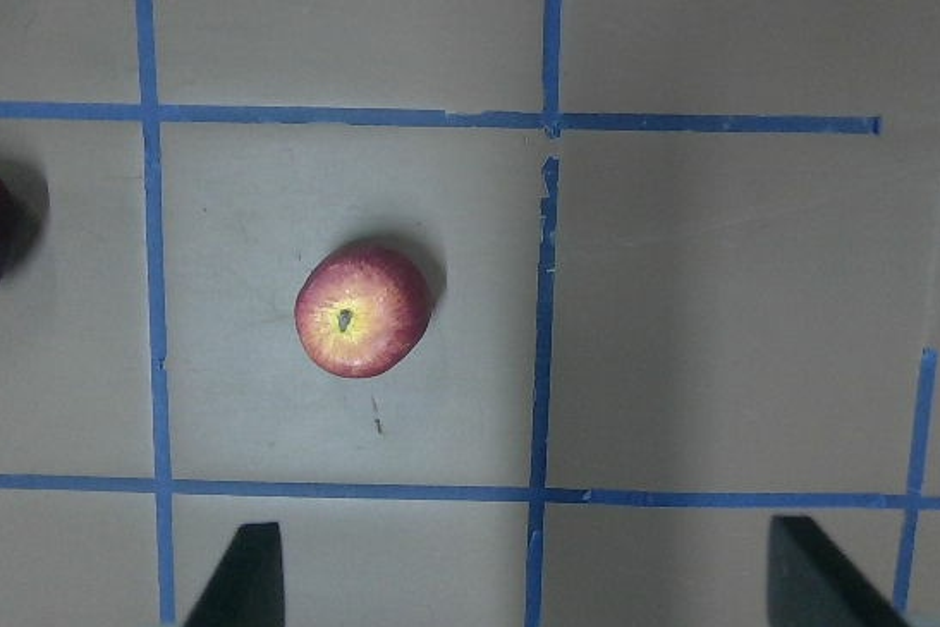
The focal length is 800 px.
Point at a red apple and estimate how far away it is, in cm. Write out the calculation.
Location: (363, 303)
Opposite edges: (313, 359), (410, 262)
Size in pixels = sqrt((410 - 313)^2 + (359 - 262)^2) = 137 px
Actual size: about 7.6 cm
Depth = focal length * actual size / size in pixels = 800 * 7.6 / 137 = 44.4 cm
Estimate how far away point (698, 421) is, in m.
0.50
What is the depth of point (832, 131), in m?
0.47
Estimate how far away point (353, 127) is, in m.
0.48
